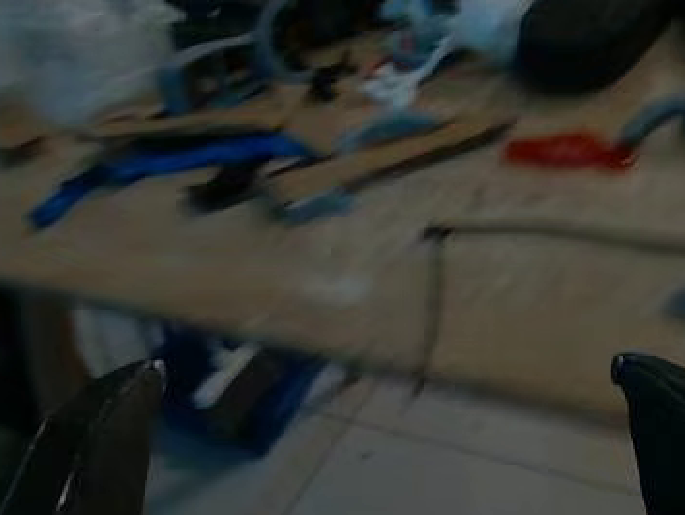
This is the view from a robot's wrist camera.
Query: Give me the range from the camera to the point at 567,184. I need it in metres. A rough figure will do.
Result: 0.39
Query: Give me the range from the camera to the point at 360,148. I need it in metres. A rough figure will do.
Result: 0.48
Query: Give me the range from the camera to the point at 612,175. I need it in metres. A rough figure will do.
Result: 0.39
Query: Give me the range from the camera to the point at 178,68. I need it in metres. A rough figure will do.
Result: 0.57
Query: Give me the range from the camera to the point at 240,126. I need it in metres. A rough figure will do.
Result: 0.54
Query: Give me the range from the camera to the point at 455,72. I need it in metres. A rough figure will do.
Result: 0.57
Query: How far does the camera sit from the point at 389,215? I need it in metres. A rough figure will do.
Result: 0.41
